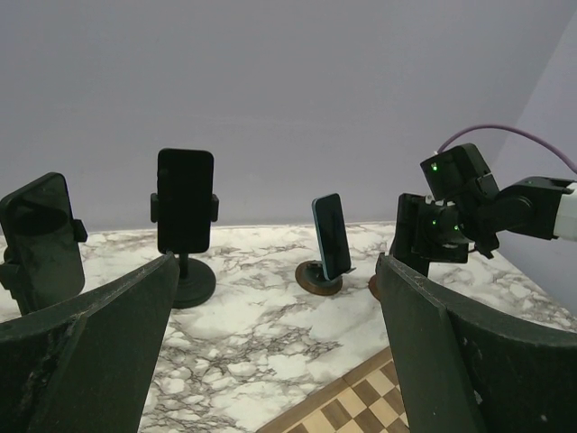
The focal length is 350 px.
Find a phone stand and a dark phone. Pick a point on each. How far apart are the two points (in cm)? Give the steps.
Phone stand: pixel (309, 275), depth ≈ 67.5 cm
Dark phone: pixel (37, 218), depth ≈ 30.8 cm
Difference across the image ≈ 28.0 cm
Depth difference = 67.5 - 30.8 = 36.7 cm
Straight-line distance = √(difference across the image² + depth difference²) = √(28.0² + 36.7²) = 46.2 cm
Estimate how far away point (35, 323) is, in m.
0.079
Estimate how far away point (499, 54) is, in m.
0.762
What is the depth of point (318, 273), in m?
0.681
